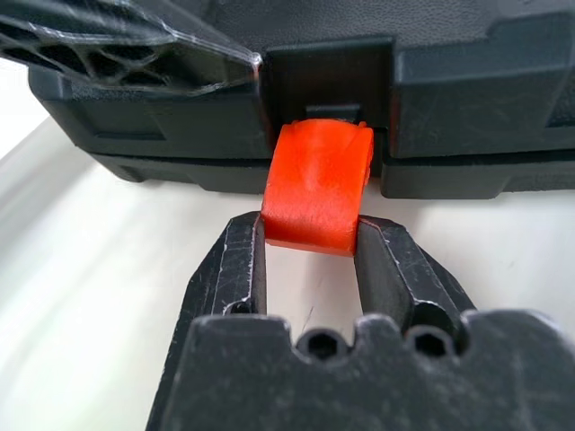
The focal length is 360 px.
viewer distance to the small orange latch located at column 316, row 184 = 0.099 meters
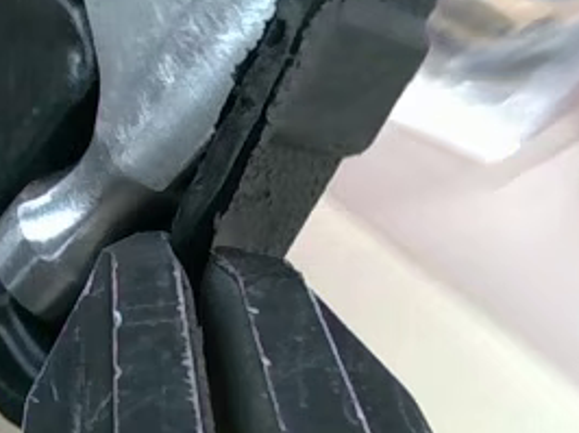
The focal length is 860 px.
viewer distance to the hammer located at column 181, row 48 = 0.098 meters
